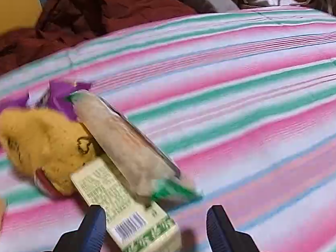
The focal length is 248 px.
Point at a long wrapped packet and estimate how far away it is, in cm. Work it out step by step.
Pixel: (127, 145)
Edges: (113, 163), (146, 136)
Size in the image = √((146 - 113)² + (163 - 136)²) = 43 px
True size ≈ 2.5 cm
Distance = focal length × true size / size in the image = 248 × 2.5 / 43 = 14.4 cm
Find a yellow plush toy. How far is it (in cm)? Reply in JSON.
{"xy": [44, 141], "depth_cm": 14.8}
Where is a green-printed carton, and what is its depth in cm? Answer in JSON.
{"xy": [129, 214], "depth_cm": 12.6}
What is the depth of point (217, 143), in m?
0.192
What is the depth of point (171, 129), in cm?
20.8
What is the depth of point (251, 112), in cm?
21.1
